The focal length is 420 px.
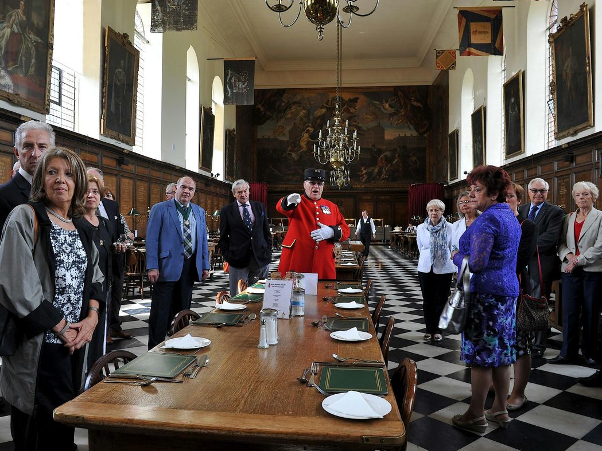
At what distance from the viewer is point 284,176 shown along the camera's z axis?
2364cm

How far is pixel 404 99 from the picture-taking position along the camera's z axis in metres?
23.0

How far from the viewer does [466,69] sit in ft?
54.0

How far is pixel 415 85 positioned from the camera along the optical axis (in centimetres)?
2288

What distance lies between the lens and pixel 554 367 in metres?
4.00

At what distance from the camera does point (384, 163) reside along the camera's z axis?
23.2 m

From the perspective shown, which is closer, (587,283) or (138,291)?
(587,283)

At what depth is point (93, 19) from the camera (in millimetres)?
8872

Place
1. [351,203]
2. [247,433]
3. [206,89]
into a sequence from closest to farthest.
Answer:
[247,433] < [206,89] < [351,203]

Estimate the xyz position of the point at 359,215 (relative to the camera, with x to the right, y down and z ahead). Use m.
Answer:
(3.17, -0.56, 23.10)

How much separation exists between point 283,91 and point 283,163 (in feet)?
13.0

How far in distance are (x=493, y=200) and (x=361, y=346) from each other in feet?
4.23

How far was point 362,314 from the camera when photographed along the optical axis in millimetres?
2665

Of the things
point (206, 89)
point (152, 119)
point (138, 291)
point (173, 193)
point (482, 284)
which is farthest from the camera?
point (206, 89)

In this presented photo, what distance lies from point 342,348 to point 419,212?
67.9 feet

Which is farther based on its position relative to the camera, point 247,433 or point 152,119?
point 152,119

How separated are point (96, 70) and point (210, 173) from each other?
25.2ft

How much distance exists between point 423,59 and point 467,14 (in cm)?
1256

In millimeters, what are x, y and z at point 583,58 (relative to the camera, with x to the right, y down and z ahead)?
(5284, -3130, 8131)

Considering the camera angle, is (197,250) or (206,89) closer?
(197,250)

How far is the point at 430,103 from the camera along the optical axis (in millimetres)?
22755

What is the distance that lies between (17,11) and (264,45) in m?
15.5

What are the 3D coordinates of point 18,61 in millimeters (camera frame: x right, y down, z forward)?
(-4568, -2654, 6655)
